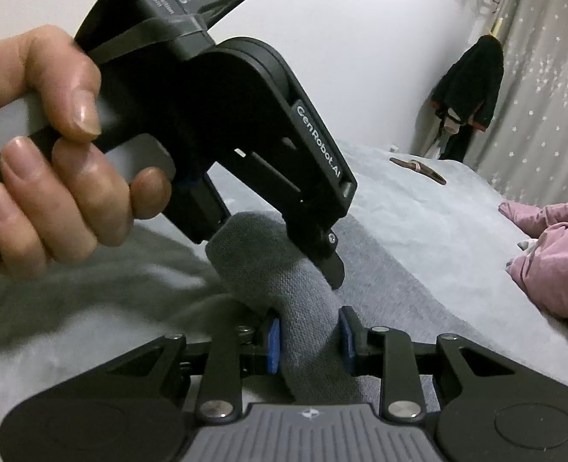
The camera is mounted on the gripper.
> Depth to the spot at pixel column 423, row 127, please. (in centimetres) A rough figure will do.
approx. 230 centimetres
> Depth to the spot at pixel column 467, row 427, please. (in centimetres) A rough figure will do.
approx. 4 centimetres
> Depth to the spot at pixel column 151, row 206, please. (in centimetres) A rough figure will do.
approx. 12 centimetres
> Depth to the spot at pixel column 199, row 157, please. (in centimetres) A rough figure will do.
approx. 13 centimetres
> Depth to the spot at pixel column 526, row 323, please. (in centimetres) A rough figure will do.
approx. 30 centimetres
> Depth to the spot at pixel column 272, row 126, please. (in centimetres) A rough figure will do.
approx. 11 centimetres
